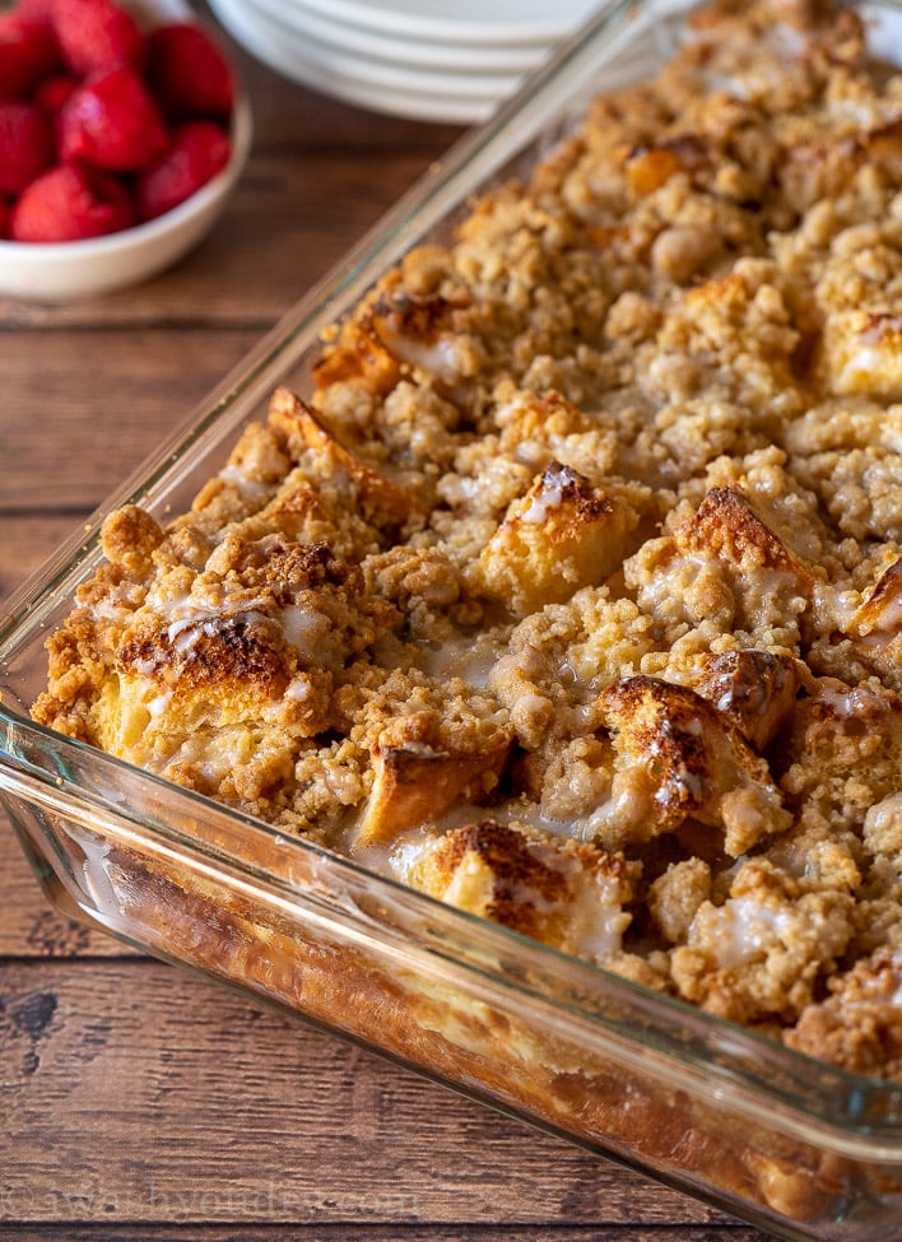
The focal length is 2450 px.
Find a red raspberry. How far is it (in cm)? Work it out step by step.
Position in the image: (70, 207)
Edge pixels: (13, 214), (129, 199)
Apparent size = sqrt((129 - 13)^2 + (214 - 199)^2) = 117 px
True size: about 2.2 cm
Distance = focal length * true size / apparent size = 2450 * 2.2 / 117 = 46.1 cm
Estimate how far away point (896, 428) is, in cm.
37.6
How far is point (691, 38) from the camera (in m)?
0.442
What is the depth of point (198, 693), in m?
0.347
